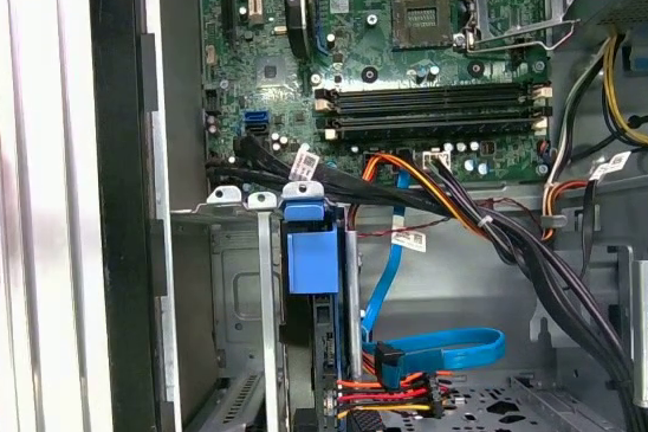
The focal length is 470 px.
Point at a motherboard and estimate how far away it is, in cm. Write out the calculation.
Position in the image: (342, 58)
Edges: (205, 72), (548, 72)
Apparent span = 548 - 205 = 343 px
True span ~ 24.5 cm
Distance from the camera = focal length * true span / apparent span = 470 * 24.5 / 343 = 33.6 cm
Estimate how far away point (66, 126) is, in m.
0.370
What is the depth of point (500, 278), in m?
0.352
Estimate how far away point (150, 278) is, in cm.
19.2
